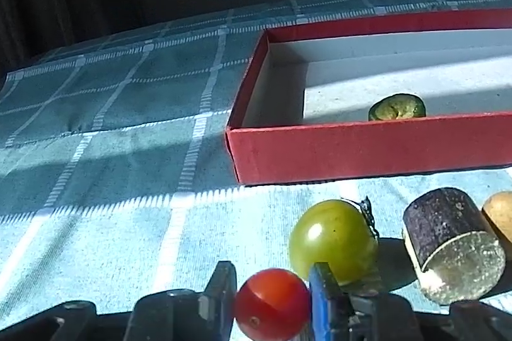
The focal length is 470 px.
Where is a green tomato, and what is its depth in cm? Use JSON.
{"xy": [335, 234], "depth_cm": 17.0}
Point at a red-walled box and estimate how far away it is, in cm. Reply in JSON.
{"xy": [506, 83], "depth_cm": 31.5}
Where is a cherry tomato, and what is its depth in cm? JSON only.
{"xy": [272, 302], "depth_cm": 13.4}
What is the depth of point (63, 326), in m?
0.082
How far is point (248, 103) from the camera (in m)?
0.294
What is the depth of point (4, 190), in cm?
29.6
